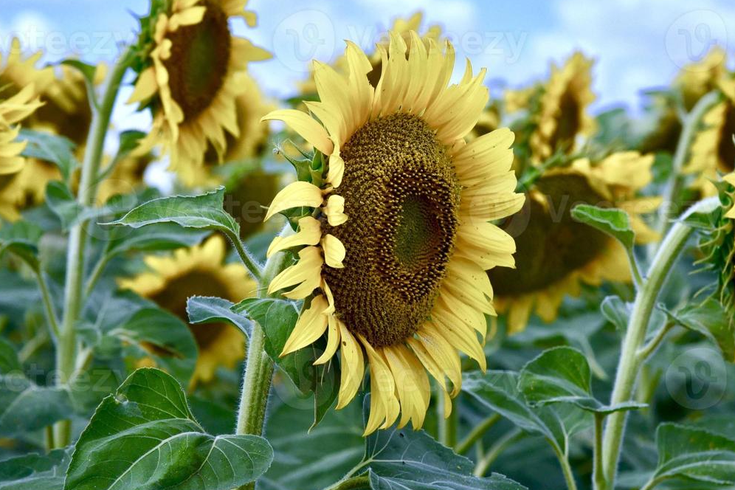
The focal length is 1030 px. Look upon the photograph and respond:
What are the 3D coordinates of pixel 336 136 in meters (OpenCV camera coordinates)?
(-0.04, -0.15, 1.46)

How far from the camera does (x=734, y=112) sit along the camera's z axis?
134 inches

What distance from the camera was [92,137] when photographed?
2.75 m

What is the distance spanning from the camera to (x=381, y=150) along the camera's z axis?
158 centimetres

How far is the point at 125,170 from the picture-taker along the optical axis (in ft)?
14.9

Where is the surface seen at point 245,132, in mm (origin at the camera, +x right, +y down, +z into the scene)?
(-522, -481, 4403)

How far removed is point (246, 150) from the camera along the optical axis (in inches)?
175

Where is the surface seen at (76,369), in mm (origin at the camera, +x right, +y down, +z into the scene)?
(-728, 311, 2575)

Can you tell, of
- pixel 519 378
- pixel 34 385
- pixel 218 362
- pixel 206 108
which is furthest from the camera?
pixel 218 362

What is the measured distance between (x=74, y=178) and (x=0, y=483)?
7.72 feet

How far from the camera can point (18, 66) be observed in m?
2.82

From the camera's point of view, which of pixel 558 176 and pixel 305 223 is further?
pixel 558 176

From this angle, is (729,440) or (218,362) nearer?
(729,440)

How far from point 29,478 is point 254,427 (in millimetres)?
380

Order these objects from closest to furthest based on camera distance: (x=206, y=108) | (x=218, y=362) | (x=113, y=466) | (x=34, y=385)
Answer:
1. (x=113, y=466)
2. (x=34, y=385)
3. (x=206, y=108)
4. (x=218, y=362)

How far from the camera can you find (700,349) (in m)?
3.46

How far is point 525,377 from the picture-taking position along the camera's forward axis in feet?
6.24

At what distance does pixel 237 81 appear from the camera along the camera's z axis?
3090mm

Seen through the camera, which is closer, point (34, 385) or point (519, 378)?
point (519, 378)

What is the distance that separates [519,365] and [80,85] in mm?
1809

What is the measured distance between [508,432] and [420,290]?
1734mm

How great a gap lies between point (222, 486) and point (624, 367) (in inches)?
36.6

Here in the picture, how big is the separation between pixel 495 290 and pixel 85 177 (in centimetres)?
124
